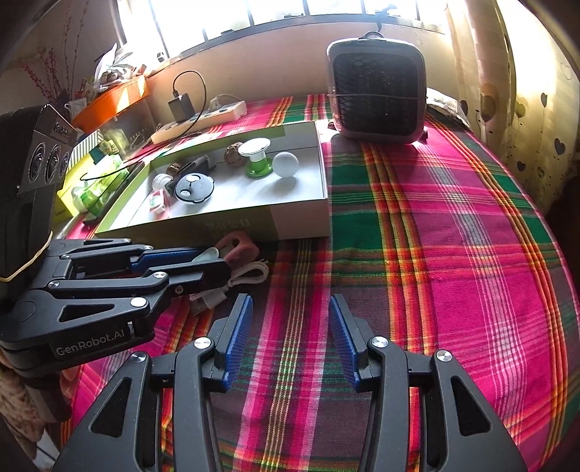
(1) Find the depth of the point at <265, 352>.
Solution: Approximately 11.7 centimetres.
(2) I'd like the distance from the camera to the plaid cloth seen at <452, 225>.
Solution: Approximately 14.5 centimetres.
(3) What's the distance between the plaid cloth seen at <452, 225> and the point at <285, 247>?
Solution: Approximately 13.8 centimetres.
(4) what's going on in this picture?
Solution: a black gripper with blue-tipped fingers is over a table with a colourful plaid cloth, with a box of small items and a dark rounded object near a window.
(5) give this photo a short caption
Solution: robot gripper over a plaid tablecloth
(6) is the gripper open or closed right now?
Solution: it's open
(7) Looking at this photo, would you say the point at <220, 238> is nearer to the camera than the point at <252, 121>? (Y/N)
Solution: Y.
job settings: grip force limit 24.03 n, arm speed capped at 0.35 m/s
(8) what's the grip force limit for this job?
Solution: the grip force limit is 24.03 n.
